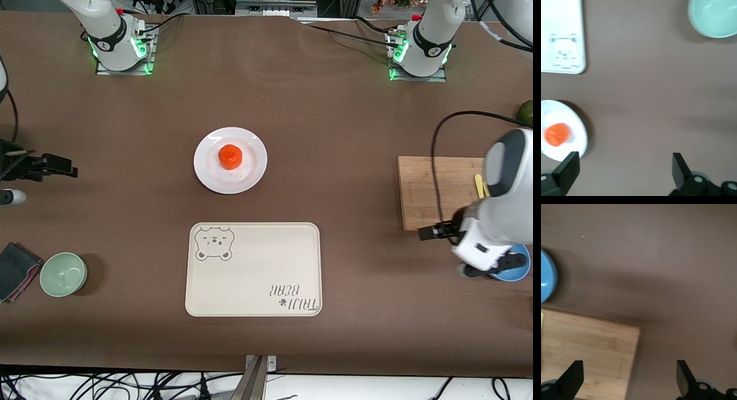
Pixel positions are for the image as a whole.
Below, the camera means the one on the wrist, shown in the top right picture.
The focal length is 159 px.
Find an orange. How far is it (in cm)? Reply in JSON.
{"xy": [557, 134], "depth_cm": 48.9}
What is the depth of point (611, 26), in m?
0.41
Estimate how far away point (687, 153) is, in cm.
45.1
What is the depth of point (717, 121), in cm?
40.5
